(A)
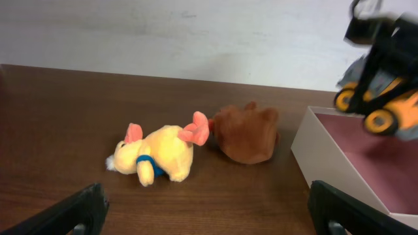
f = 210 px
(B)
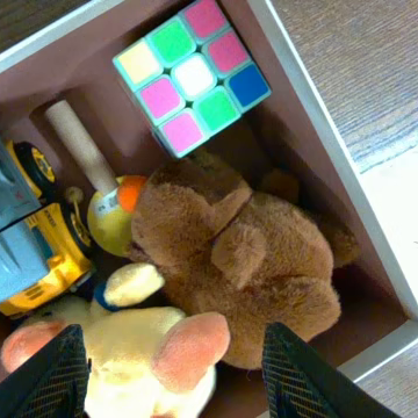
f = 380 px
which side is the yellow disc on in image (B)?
left
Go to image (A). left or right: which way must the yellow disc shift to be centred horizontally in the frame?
left
